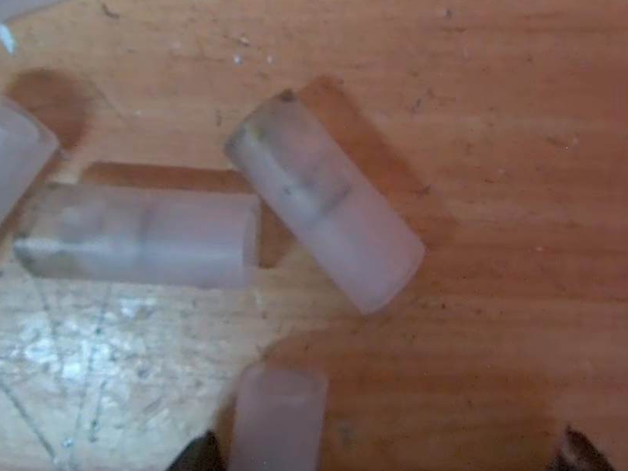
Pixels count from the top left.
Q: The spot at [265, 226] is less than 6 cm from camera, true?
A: no
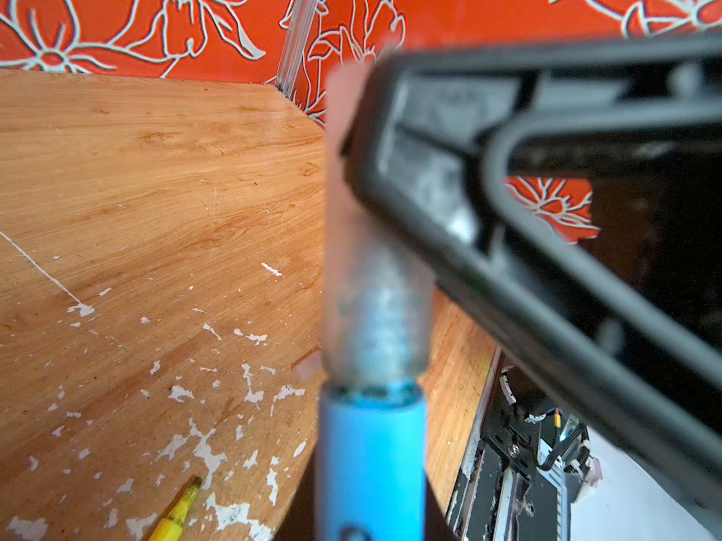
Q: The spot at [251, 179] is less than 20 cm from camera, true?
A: no
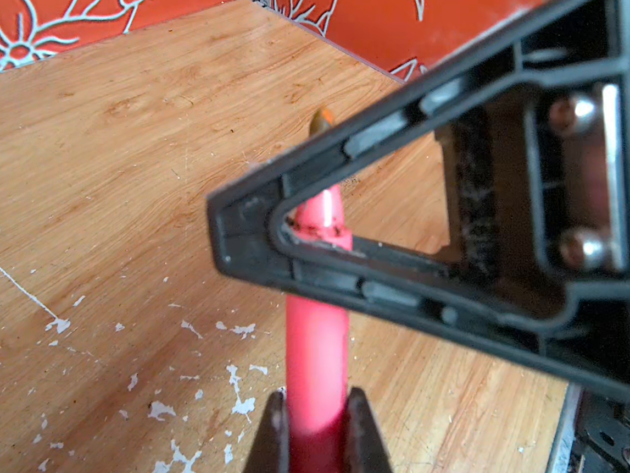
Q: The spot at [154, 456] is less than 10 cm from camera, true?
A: no
